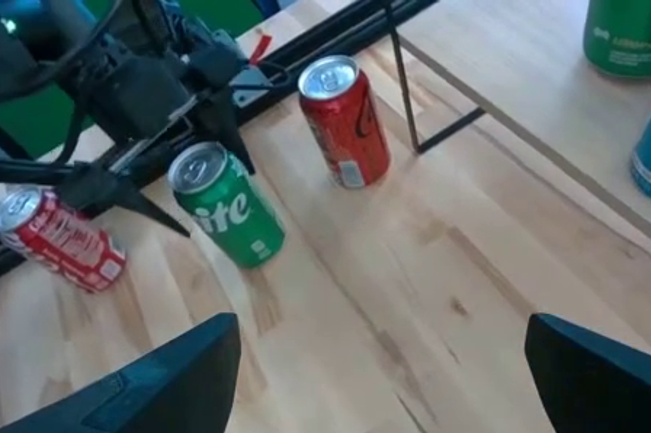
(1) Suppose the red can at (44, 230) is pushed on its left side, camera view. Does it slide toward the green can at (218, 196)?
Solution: yes
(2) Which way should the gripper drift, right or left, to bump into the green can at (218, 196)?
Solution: left
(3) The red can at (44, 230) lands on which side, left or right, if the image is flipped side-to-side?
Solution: right
